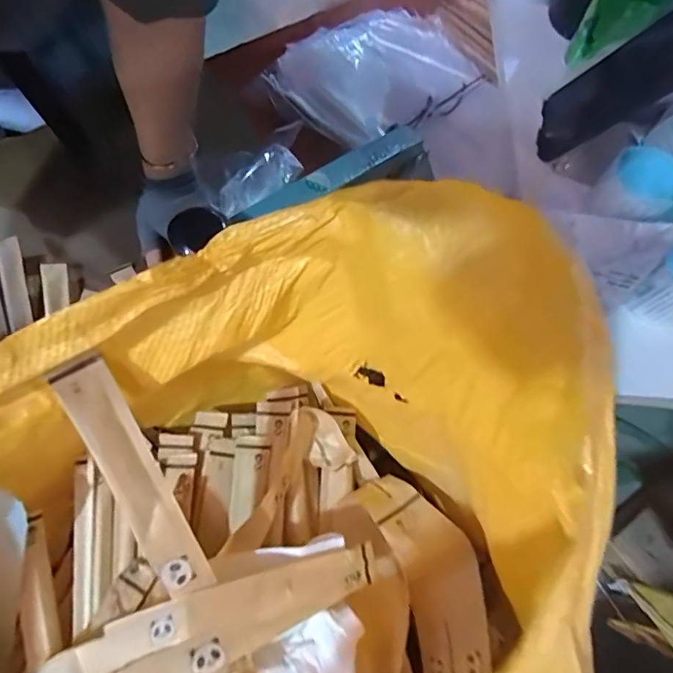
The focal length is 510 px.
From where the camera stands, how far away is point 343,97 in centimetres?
64.6

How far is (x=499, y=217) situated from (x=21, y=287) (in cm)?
52.0

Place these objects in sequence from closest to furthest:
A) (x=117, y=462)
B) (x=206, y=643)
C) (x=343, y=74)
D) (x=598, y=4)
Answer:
(x=117, y=462) → (x=206, y=643) → (x=598, y=4) → (x=343, y=74)

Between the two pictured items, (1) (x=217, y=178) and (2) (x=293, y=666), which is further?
(1) (x=217, y=178)

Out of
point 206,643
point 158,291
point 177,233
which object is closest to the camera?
point 158,291

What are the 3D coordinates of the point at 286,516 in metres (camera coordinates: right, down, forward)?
(-0.034, 0.122, 0.343)

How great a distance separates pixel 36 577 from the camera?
12.33 inches

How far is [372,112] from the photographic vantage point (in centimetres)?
62.9

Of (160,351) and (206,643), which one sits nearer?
(160,351)

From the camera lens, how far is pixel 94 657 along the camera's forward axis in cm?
26.3

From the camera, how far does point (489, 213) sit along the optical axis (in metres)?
0.168

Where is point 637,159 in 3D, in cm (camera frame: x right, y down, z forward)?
(25.5, -15.0, 43.4)

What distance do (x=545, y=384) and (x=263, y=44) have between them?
765 millimetres

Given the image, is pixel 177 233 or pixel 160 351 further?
pixel 177 233

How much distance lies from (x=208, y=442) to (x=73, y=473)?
8.9 cm

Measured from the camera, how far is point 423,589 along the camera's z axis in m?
0.361

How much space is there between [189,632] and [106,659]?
1.88 inches

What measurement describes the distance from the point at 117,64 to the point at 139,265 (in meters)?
0.199

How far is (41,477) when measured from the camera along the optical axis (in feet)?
1.061

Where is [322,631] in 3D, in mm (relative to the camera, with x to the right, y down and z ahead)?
(-8, 173, 298)

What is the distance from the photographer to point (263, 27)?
3.015ft

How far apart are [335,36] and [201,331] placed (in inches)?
23.72

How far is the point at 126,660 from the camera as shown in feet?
0.855
